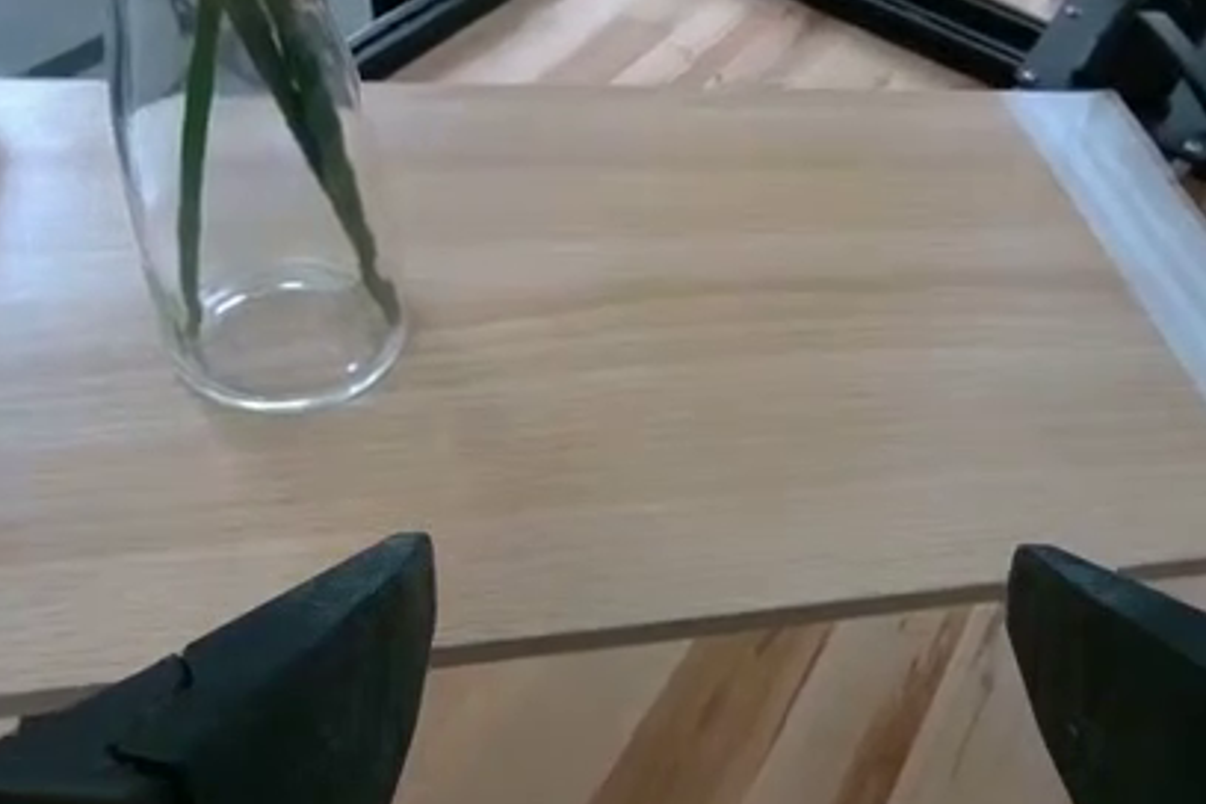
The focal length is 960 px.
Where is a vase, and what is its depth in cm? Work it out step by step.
Position in the image: (252, 190)
Opposite edges: (122, 160), (358, 118)
Size in the image = √((358 − 122)² + (160 − 118)²) = 240 px
True size ≈ 4.8 cm
Depth = focal length × true size ÷ size in the image = 960 × 4.8 ÷ 240 = 19.2 cm
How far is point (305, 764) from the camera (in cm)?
7.5
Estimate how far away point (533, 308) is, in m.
0.261
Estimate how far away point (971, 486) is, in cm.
24.7
